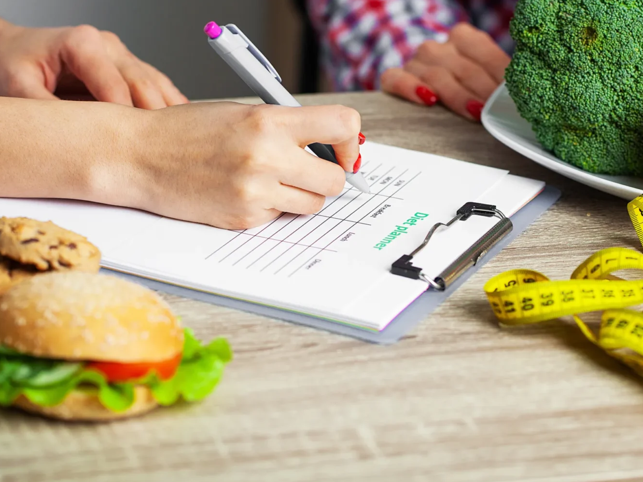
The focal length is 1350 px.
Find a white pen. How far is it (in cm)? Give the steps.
Position in the image: (266, 81)
Edges: (211, 22), (367, 192)
Size in pixels = sqrt((367 - 211)^2 + (192 - 22)^2) = 231 px
Physical size: about 14.1 cm
Distance from the camera = focal length * physical size / size in pixels = 1350 * 14.1 / 231 = 82.4 cm
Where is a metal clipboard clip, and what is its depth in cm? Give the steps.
Position in the image: (466, 256)
Edges: (408, 278), (505, 215)
Size in pixels = sqrt((505 - 408)^2 + (278 - 215)^2) = 116 px
Physical size: about 6.5 cm
Distance from the camera = focal length * physical size / size in pixels = 1350 * 6.5 / 116 = 75.6 cm
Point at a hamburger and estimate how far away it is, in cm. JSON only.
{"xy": [76, 349], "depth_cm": 62.1}
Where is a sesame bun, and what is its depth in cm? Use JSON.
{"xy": [85, 321], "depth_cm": 62.7}
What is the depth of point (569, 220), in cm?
83.7
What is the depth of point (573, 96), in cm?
85.7
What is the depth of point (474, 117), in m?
1.016
